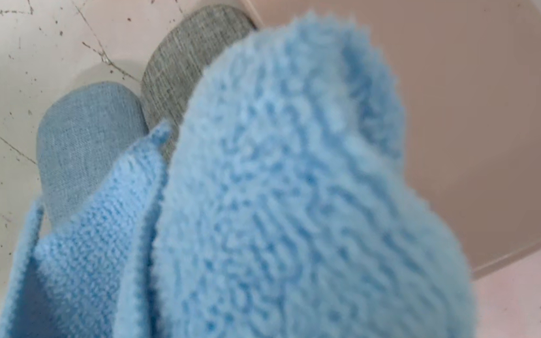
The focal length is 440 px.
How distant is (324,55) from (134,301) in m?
0.04

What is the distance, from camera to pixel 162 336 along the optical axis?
6.1 cm

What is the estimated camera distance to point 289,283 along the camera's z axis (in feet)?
0.19

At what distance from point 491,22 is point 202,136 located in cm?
13.0

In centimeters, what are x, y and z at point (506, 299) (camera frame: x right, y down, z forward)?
(8.8, 4.8, 18.2)

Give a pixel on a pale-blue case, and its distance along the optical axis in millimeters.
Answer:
(85,140), 197 millimeters

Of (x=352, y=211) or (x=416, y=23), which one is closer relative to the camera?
(x=352, y=211)

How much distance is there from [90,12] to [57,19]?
0.02 meters

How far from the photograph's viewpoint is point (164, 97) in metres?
0.19

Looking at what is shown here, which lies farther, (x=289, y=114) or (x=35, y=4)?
(x=35, y=4)

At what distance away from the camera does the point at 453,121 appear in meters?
0.16

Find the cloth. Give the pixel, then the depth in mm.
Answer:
[246,297], 58 mm

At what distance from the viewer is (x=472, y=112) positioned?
0.530 feet

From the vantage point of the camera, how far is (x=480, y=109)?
161 millimetres

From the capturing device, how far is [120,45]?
0.24m

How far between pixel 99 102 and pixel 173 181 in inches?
6.08

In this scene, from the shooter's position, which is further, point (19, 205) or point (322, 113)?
point (19, 205)

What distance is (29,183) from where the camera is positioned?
0.25 meters

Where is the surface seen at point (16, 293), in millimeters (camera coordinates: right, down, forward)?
(-53, 24, 81)
